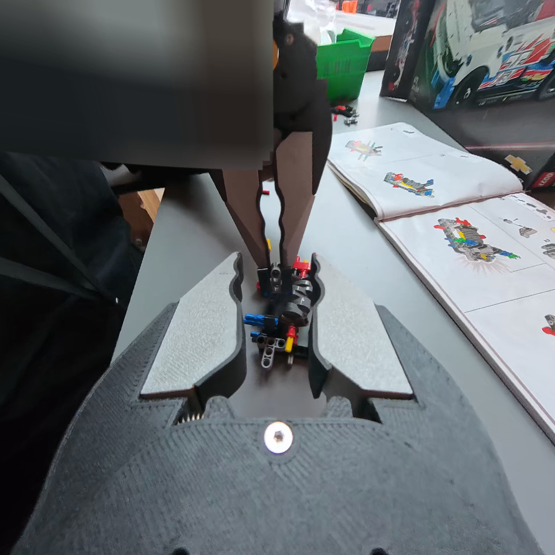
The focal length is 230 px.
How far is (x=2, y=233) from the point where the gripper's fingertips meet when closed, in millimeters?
210

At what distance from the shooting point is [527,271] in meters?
0.217

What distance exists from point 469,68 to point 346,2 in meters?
4.976

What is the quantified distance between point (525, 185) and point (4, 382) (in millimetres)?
558

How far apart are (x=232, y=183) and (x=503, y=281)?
25.2cm

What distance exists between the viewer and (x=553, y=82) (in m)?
0.255

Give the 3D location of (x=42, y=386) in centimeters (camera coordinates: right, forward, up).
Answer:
(-19.6, 19.3, -9.0)

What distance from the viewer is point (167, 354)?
7.2 centimetres

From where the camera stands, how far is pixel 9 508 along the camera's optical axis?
207mm

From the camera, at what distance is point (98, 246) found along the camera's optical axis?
0.880 ft

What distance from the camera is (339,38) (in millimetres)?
620

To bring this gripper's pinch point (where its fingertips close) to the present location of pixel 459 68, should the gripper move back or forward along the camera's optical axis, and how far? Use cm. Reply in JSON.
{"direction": "forward", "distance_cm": 22.7}

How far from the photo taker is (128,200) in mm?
976

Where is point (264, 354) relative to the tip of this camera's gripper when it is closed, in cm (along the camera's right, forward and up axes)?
(-1.0, 2.2, -7.2)

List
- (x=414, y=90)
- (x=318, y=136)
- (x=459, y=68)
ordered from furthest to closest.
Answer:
(x=414, y=90), (x=459, y=68), (x=318, y=136)

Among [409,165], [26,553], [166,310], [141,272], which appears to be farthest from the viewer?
[409,165]

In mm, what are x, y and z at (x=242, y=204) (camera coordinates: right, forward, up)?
(-25, 162, 51)

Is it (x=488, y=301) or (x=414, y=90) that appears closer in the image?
(x=488, y=301)

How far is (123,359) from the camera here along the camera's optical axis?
71mm

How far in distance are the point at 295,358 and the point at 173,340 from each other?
12.8 centimetres

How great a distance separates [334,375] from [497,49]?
1.659 feet

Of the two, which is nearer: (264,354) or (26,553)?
(26,553)

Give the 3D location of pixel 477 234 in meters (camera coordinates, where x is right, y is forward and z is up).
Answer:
(0.214, 0.249, 0.046)

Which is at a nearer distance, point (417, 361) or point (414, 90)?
point (417, 361)

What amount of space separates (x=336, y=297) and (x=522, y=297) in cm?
21.4

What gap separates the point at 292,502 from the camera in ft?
0.135

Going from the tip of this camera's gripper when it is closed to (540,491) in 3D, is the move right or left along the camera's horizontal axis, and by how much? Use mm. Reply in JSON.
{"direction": "right", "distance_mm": 147}
